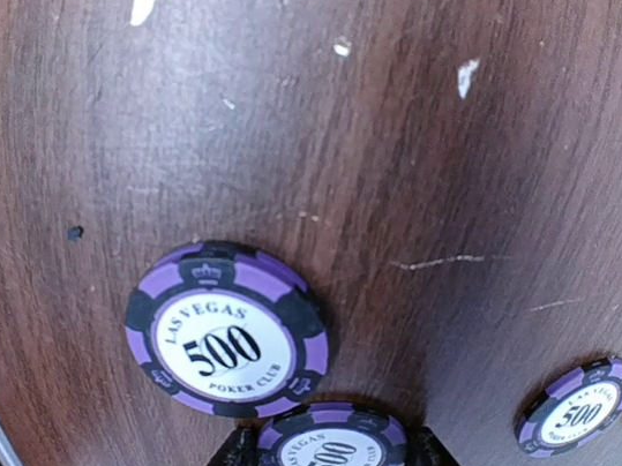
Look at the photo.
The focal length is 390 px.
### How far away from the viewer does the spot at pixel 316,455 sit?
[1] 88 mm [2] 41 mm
[1] 88 mm

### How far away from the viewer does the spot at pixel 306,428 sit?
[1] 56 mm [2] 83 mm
[2] 83 mm

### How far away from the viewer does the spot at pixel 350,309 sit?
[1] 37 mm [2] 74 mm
[2] 74 mm

